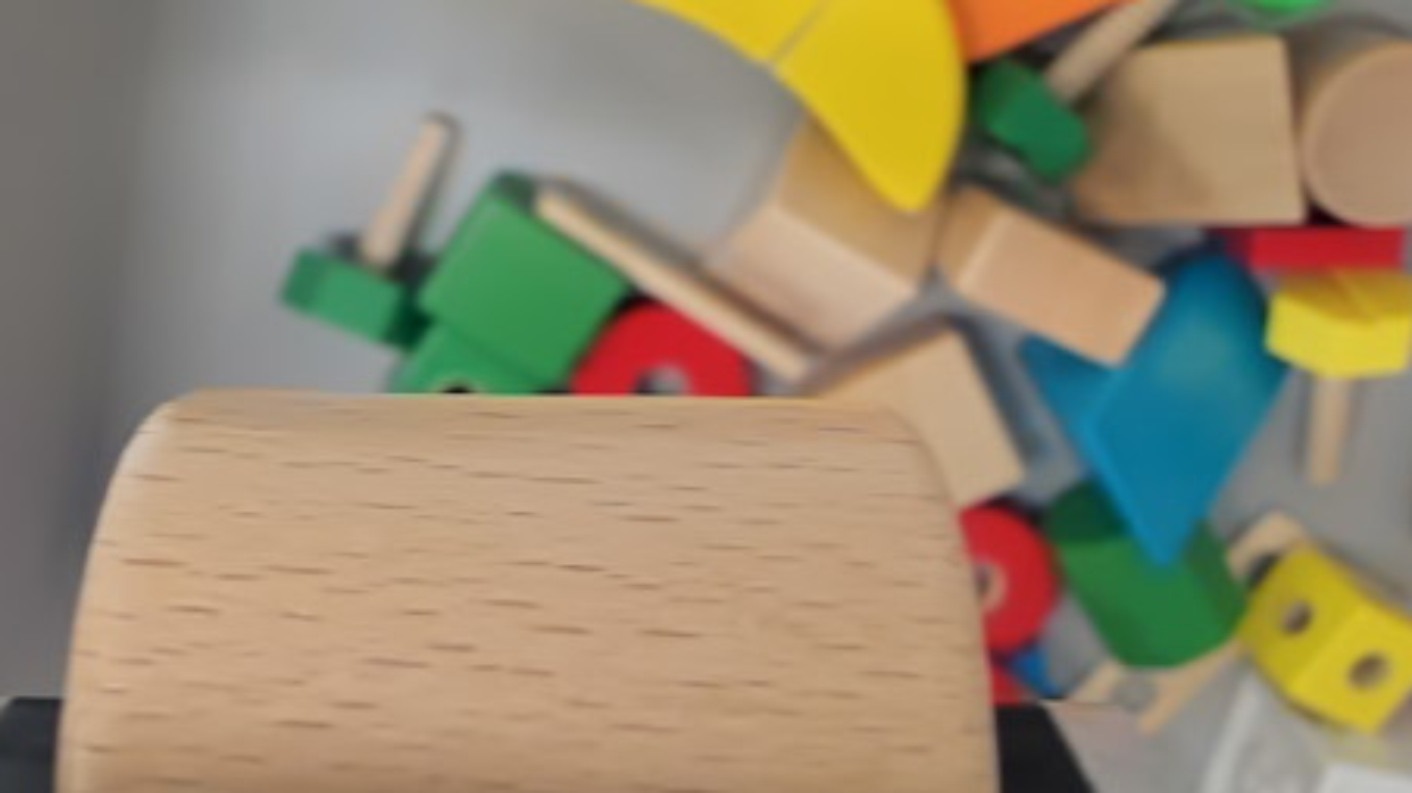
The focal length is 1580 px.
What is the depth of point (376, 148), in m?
0.402
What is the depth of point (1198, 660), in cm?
40.6
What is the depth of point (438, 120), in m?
0.400
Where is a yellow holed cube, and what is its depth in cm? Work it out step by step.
Location: (1341, 654)
Endpoints: (1292, 701), (1372, 593)
Size in the image = sqrt((1372 - 1292)**2 + (701 - 593)**2) = 134 px
Actual size ~ 3.5 cm
Depth = focal length * actual size / size in the image = 1580 * 3.5 / 134 = 41.3 cm
